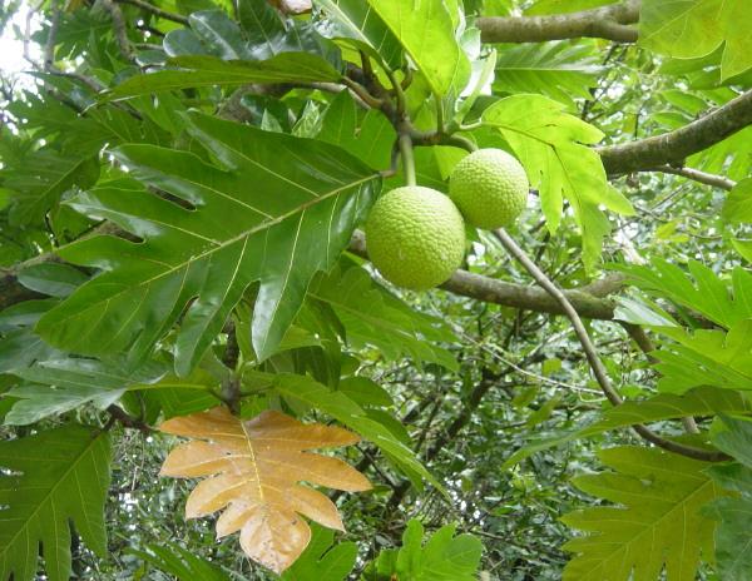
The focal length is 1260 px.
<question>0.5 ft of clearance, enough for the large green leaf @ <209, 239>? True or false?</question>
<answer>False</answer>
<question>What's the biggest dimension of the leaf midrib @ <231, 242> (feet)?</question>
<answer>1.4</answer>
<question>How far away does the tree branch @ <523, 292> sit from the point where this was shot (feet)?</question>
<answer>7.1</answer>
<question>How long is the pair of fruits (feet)?</question>
<answer>0.7</answer>
